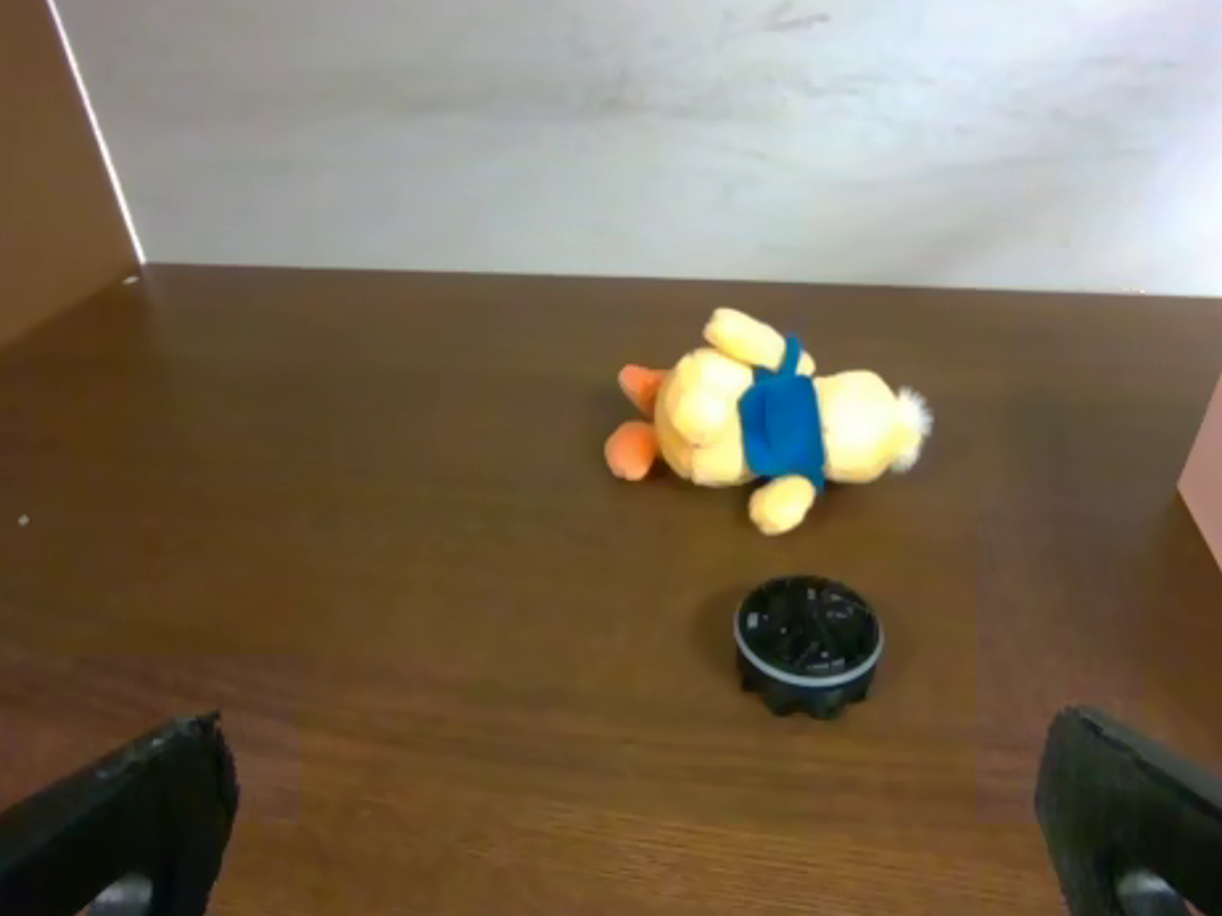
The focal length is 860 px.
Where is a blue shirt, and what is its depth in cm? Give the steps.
Location: (777, 402)
Opposite edges: (740, 422), (818, 411)
Size in pixels = sqrt((818 - 740)^2 + (422 - 411)^2) = 79 px
Actual size: about 3.4 cm
Distance = focal length * actual size / size in pixels = 860 * 3.4 / 79 = 37.0 cm
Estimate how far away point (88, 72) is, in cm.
61.2
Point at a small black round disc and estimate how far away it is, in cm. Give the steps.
Location: (806, 626)
Opposite edges: (737, 646), (882, 646)
Size in pixels = 882 - 737 = 145 px
Actual size: about 5.0 cm
Distance = focal length * actual size / size in pixels = 860 * 5.0 / 145 = 29.7 cm
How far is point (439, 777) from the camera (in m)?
0.28
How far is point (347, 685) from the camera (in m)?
0.32
